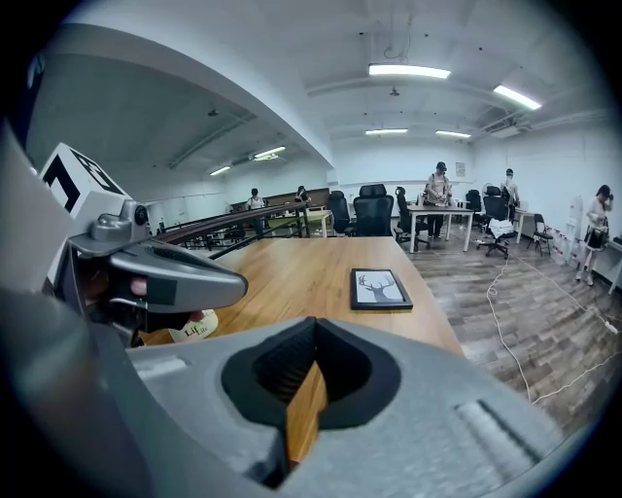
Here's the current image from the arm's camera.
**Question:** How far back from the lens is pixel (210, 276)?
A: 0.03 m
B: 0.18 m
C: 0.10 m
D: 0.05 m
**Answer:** C

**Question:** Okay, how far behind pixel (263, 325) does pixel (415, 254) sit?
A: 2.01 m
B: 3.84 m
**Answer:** A

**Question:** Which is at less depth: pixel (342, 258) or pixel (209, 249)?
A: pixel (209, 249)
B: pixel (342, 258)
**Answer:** B

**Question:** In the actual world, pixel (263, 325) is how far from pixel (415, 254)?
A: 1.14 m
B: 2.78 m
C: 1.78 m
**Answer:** B

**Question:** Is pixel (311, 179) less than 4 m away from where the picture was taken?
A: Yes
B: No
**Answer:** B

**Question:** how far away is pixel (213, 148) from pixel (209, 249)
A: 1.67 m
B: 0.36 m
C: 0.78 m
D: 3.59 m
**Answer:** D

